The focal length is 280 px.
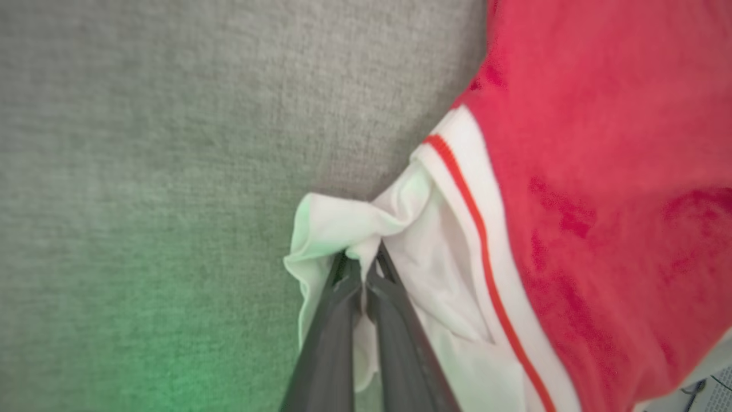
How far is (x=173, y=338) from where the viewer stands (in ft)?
0.228

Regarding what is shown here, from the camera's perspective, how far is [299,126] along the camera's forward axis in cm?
7.2

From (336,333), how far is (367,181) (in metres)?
0.042

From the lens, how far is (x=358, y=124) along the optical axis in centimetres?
7.7

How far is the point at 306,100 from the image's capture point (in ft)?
0.234

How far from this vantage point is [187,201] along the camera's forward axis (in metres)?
0.067

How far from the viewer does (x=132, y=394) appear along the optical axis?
0.068m

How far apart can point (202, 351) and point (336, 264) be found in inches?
1.65

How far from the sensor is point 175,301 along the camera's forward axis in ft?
0.225

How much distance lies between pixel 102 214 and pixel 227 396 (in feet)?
0.193

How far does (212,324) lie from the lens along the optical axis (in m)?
0.073

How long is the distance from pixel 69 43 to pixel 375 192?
8.0 centimetres

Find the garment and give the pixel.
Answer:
(600,172)

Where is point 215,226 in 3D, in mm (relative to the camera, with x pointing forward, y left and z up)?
(70, 37, -8)

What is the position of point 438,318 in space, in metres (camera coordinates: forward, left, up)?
(0.093, -0.025, -0.042)
